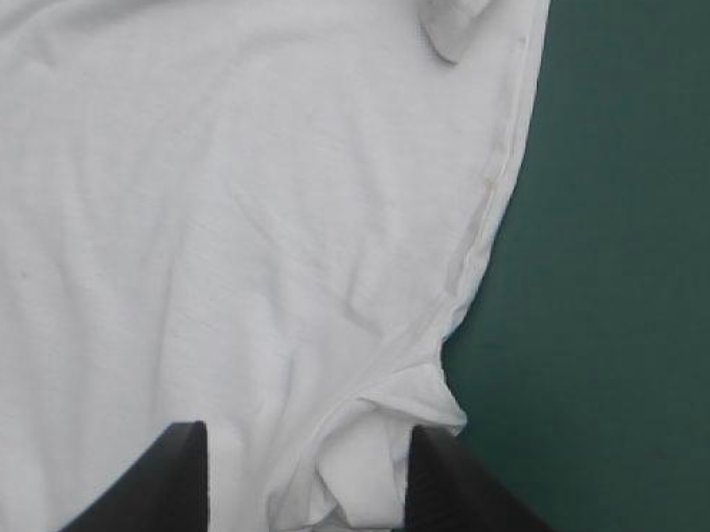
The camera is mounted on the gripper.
The bunched folds located at (x=380, y=472) is located 23.0 cm from the end effector's fingertips.
